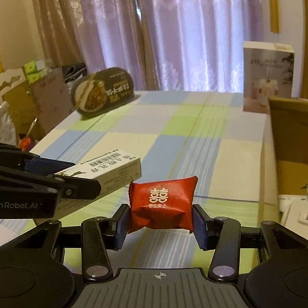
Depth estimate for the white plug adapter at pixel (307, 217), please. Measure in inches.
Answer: Depth: 6.4 inches.
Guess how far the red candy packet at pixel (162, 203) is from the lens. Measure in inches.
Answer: Estimated at 5.5 inches.
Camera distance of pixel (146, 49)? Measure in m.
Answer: About 1.283 meters from the camera.
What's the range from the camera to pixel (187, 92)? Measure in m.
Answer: Somewhere near 0.677 meters.
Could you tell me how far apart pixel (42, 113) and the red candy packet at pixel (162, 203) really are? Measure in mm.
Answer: Just about 1131 millimeters.
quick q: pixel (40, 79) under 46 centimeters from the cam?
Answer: nope
